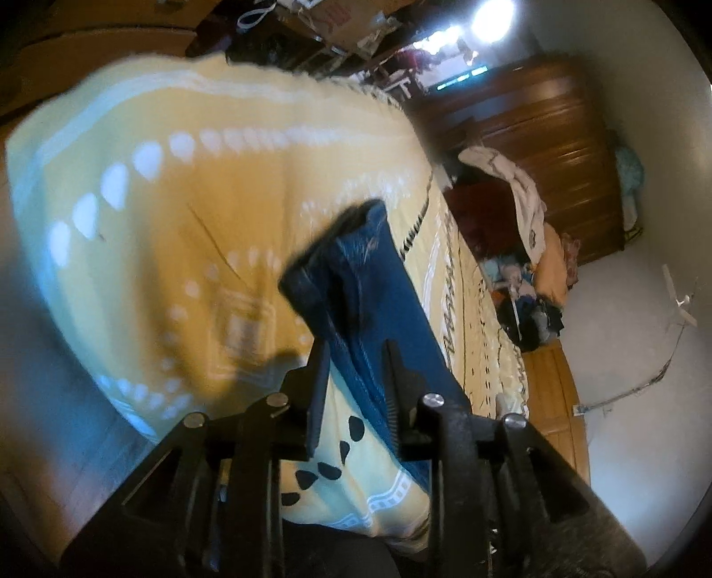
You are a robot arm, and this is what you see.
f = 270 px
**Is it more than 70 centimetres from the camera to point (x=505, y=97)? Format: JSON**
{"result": true}

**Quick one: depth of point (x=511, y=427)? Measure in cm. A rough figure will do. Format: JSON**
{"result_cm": 6}

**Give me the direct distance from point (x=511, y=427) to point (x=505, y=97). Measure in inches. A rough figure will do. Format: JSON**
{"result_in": 98}

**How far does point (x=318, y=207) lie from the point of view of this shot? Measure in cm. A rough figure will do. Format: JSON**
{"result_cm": 21}

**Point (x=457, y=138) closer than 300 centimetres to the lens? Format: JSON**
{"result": true}

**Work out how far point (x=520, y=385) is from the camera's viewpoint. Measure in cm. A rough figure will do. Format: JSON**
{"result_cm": 125}

